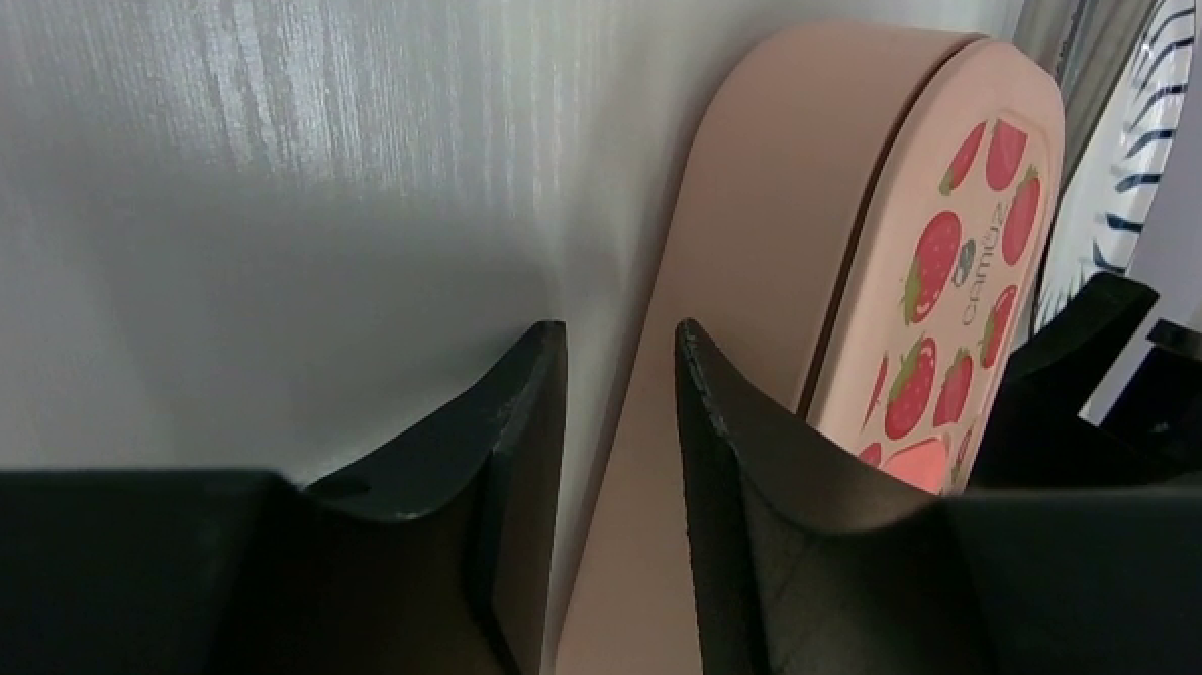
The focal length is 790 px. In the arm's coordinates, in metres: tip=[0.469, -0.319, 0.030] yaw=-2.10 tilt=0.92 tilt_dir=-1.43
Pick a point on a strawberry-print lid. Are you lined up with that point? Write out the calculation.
Strawberry-print lid: pixel (964, 197)
Where the gripper would land if it went straight down: (578, 323)
Gap right in the picture ≈ 0.053 m
Gap up in the picture ≈ 0.025 m
Picture right, in the arm's axes = (cos(yaw), sin(yaw)) = (cos(-2.10), sin(-2.10)) = (-0.505, -0.863)
Picture up, in the arm's axes = (-sin(yaw), cos(yaw)) = (0.863, -0.505)
Move = gap right · picture right + gap up · picture up = 0.053 · (-0.505, -0.863) + 0.025 · (0.863, -0.505) = (-0.005, -0.058) m
New position = tip + move = (0.469, -0.319) + (-0.005, -0.058) = (0.464, -0.377) m
Distance to move = √((-0.005)² + (-0.058)²) = 0.058 m
Lined up (within 0.02 m)? 0.058 ≥ 0.02, so no
